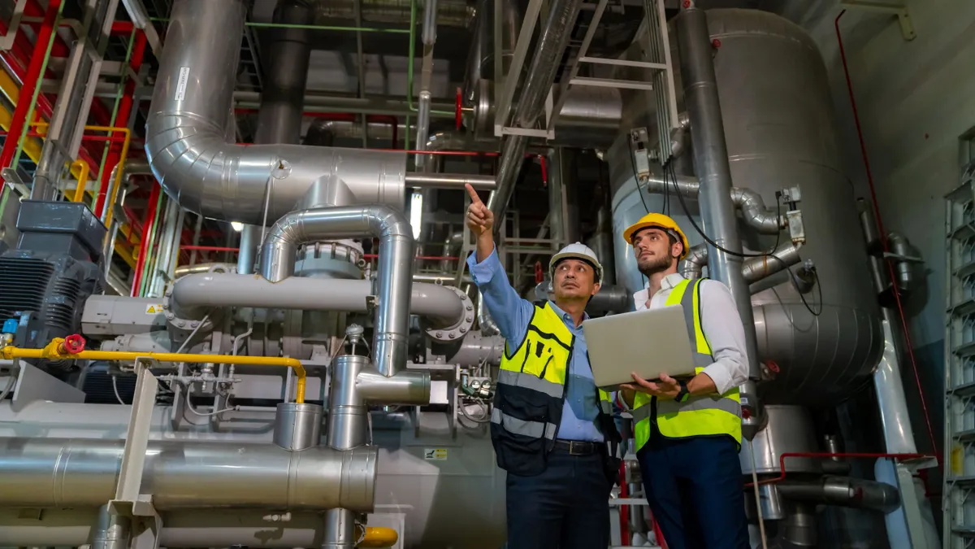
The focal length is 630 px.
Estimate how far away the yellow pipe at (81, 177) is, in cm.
456.2
